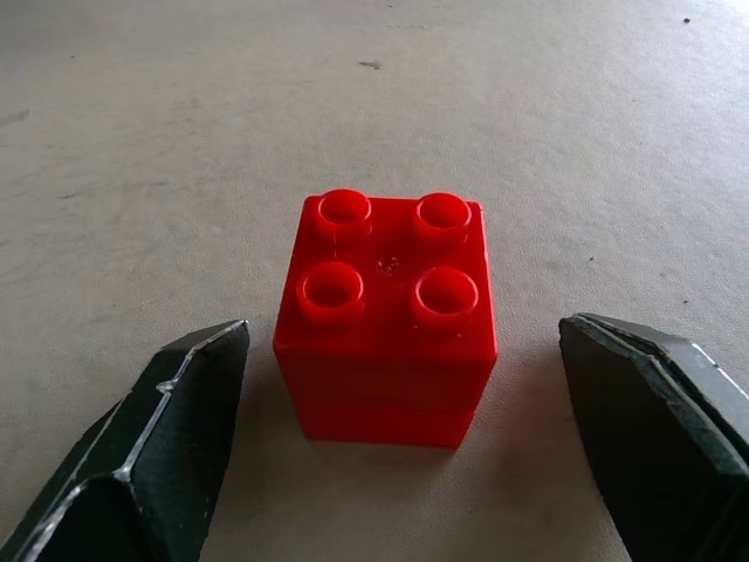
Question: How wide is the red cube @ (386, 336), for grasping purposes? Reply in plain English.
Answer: Measured across, the red cube @ (386, 336) comes to 3.4 cm.

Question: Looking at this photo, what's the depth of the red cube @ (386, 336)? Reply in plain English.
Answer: The red cube @ (386, 336) appears at a camera distance of 7.1 cm.

